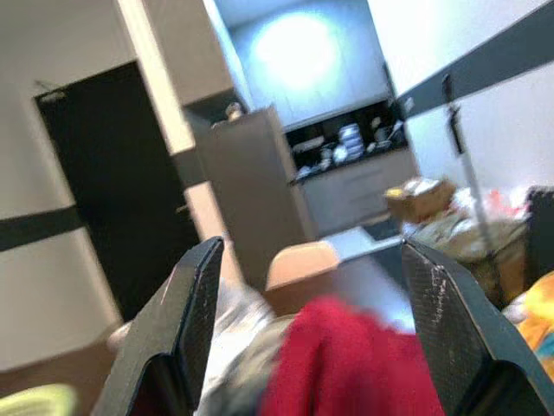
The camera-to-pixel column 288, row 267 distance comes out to 37.0 inches.
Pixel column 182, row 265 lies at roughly 3.6 inches from the camera.
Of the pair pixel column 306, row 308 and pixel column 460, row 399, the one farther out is pixel column 306, row 308.
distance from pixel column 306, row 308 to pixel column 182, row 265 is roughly 8.7 inches
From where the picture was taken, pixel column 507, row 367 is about 2.6 inches away.
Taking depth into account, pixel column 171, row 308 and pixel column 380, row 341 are 8.7 inches apart.
